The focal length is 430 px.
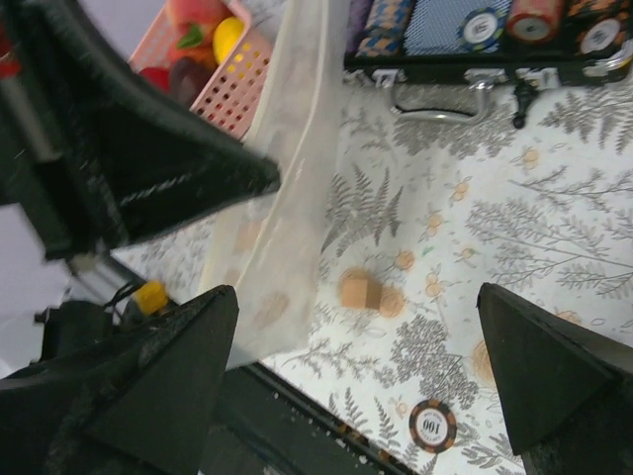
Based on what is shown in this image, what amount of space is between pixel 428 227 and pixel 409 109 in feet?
0.405

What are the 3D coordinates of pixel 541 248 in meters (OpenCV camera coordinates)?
(0.171, 0.009, 0.308)

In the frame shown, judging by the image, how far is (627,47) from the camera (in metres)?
0.268

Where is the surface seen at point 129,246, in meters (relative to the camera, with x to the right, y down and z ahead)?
(-0.080, 0.004, 0.193)

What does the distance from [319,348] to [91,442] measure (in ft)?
1.150

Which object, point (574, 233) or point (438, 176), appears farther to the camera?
point (438, 176)

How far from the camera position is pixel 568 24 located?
0.309 metres

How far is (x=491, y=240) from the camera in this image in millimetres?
334

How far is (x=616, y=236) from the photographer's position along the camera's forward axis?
0.279 m

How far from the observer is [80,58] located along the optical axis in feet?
0.486

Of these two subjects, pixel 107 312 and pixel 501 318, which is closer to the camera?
pixel 501 318

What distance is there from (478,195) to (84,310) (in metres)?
0.413

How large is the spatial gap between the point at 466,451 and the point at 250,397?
0.760ft

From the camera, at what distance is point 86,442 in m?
0.073

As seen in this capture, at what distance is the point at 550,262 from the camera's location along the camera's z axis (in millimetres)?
302

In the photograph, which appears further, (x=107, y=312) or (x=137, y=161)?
(x=107, y=312)

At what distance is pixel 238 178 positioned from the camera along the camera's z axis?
0.678 feet

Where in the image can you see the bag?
(282, 218)
